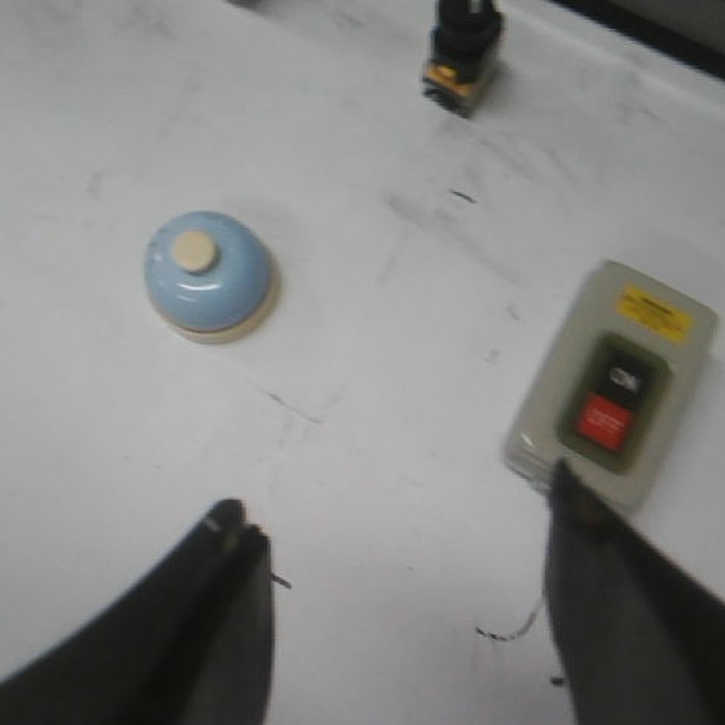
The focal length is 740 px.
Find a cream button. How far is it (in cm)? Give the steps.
Location: (194, 252)
Opposite edges: (174, 241), (214, 261)
Size in pixels = √((214 − 174)² + (261 − 241)²) = 45 px
True size ≈ 2.1 cm
Depth = focal length × true size ÷ size in pixels = 740 × 2.1 ÷ 45 = 34.5 cm
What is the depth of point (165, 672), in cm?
7.3
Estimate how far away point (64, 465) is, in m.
0.35
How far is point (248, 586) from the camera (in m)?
0.10
